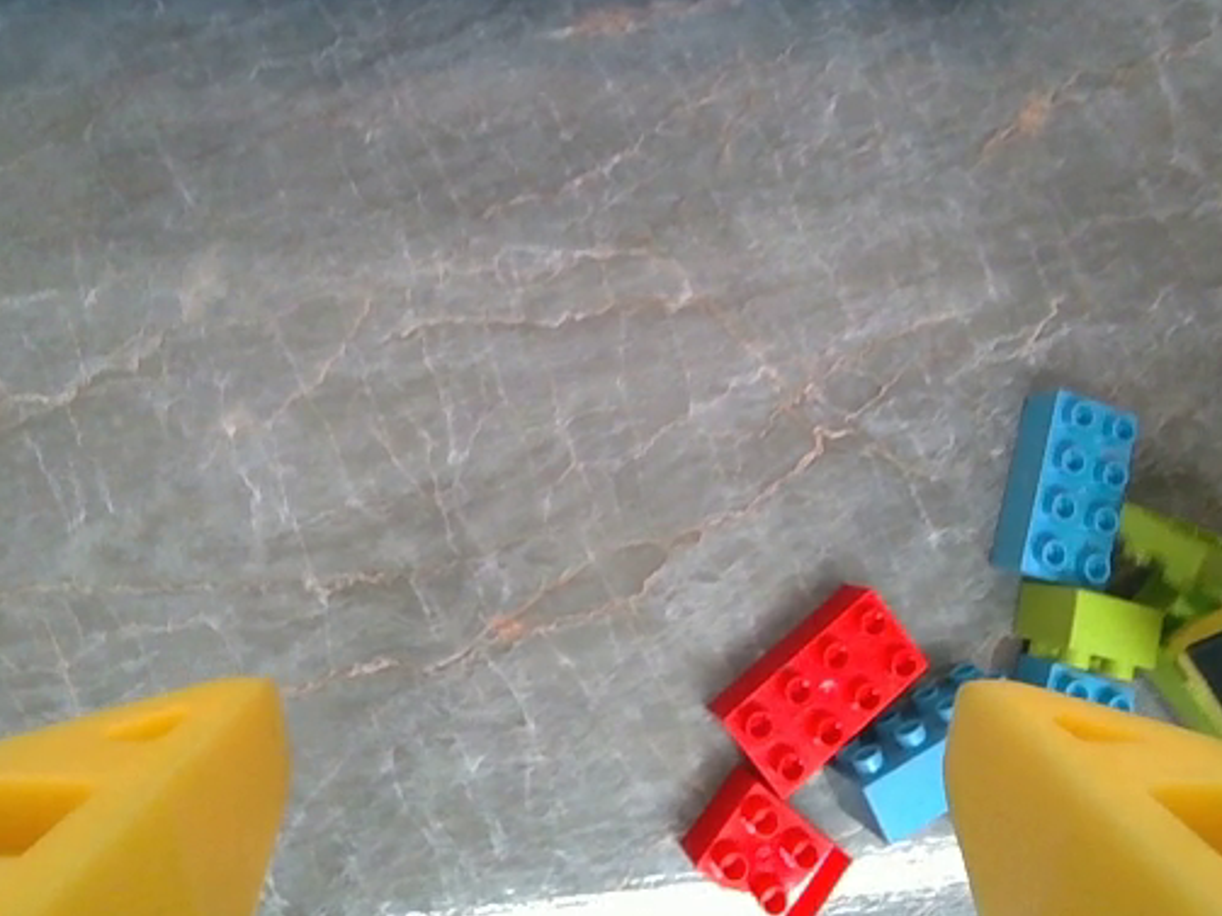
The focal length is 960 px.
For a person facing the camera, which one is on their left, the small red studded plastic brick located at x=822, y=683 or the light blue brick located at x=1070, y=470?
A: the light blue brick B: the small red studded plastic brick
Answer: A
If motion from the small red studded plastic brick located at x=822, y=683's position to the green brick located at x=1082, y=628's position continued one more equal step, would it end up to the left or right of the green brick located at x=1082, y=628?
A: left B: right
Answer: B
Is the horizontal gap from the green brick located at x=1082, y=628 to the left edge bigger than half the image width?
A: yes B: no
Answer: A
